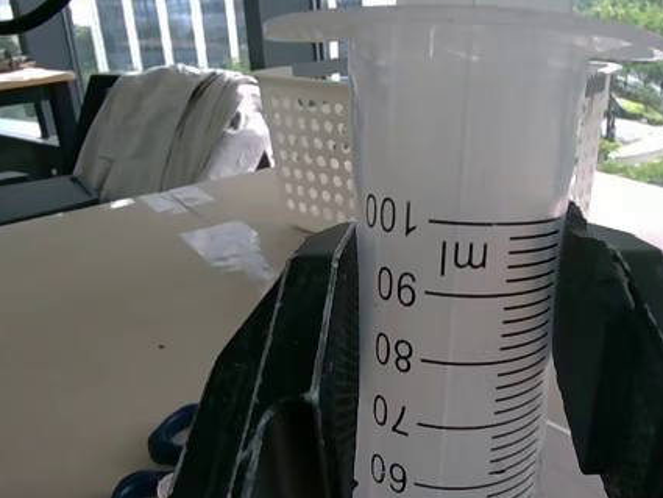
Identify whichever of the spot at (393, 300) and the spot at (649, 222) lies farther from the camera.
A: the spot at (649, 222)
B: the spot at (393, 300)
A

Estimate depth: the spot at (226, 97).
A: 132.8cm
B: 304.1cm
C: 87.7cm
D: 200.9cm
C

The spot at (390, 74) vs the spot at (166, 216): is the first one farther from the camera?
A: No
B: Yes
A

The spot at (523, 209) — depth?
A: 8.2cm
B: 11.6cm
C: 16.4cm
A

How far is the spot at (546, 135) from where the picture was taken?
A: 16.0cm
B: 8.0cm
B

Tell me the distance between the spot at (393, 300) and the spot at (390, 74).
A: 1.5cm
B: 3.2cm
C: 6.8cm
B

